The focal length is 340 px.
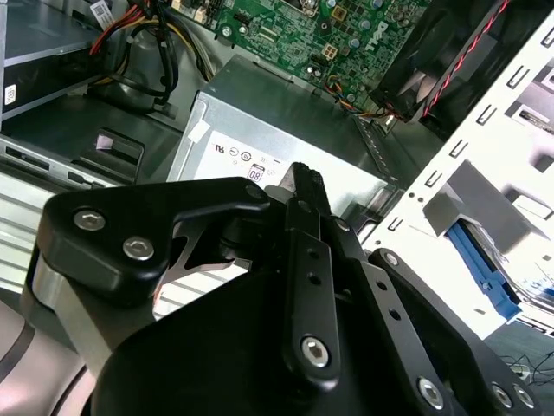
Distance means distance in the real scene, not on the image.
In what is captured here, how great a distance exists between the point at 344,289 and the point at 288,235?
2.3 centimetres

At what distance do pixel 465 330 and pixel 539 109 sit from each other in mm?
354

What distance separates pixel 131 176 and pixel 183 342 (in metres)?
0.189

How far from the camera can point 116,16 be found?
0.986 feet

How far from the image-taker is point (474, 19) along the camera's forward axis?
7.37 inches

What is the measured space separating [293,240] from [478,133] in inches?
5.98

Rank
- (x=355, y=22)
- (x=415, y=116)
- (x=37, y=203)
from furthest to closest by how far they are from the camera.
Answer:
(x=355, y=22), (x=37, y=203), (x=415, y=116)

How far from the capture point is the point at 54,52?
0.794 feet

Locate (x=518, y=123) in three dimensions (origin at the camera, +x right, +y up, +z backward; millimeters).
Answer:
(251, 86, -351)

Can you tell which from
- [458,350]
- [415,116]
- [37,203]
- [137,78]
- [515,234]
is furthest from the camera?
[137,78]

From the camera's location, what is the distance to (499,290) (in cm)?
29.3

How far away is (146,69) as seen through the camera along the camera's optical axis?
0.335 metres

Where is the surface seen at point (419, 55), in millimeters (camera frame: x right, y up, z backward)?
(99, 105, -236)

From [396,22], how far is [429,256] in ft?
0.973

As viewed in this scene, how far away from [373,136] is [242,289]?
0.261 metres

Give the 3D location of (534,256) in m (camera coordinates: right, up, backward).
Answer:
(0.204, -0.039, -0.268)

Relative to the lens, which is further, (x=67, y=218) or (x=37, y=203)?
(x=37, y=203)

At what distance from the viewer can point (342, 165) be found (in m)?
0.218

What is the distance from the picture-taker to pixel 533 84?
329 mm

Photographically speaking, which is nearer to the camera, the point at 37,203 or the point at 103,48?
the point at 37,203

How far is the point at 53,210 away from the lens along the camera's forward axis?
0.072m

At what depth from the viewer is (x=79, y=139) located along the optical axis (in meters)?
0.277

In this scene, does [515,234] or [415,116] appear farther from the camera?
[515,234]
